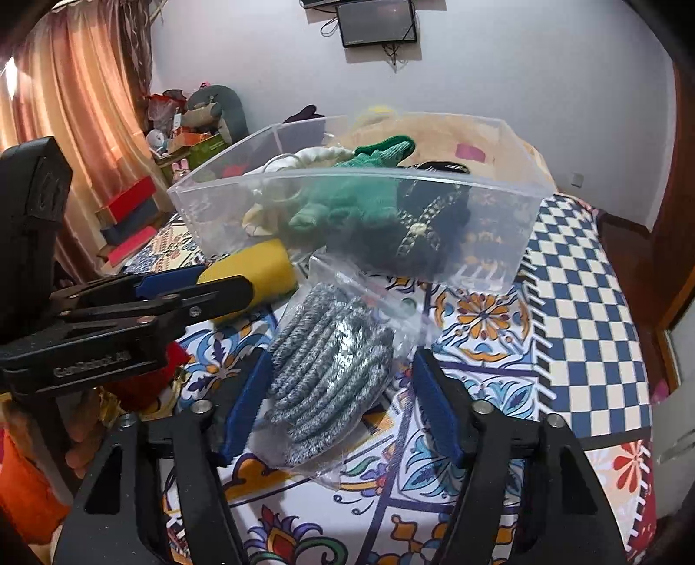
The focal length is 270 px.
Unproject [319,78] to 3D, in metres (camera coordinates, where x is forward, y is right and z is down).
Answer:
(1.212, -0.116, -1.223)

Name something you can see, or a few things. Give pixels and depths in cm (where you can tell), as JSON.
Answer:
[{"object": "green knitted glove", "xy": [356, 204], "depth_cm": 13.4}, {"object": "clear plastic bag", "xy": [330, 370]}]

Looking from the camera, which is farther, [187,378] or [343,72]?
[343,72]

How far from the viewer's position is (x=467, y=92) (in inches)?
40.94

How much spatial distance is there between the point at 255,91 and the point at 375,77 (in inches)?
30.42

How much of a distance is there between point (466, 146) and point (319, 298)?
0.208 m

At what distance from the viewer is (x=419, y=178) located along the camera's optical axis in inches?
4.27

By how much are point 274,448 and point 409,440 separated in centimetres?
6.1

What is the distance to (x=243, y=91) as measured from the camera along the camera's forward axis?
133.9 centimetres

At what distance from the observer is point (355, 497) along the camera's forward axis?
87 mm

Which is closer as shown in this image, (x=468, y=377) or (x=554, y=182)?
(x=468, y=377)

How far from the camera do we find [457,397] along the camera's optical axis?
3.08 inches

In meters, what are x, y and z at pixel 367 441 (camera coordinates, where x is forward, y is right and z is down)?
(0.104, 0.012, 0.067)

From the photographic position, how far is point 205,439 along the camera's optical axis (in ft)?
0.198

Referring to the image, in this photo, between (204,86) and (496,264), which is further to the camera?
(204,86)

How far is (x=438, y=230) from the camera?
128mm

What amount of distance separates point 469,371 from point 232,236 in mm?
188

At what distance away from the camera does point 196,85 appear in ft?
4.328
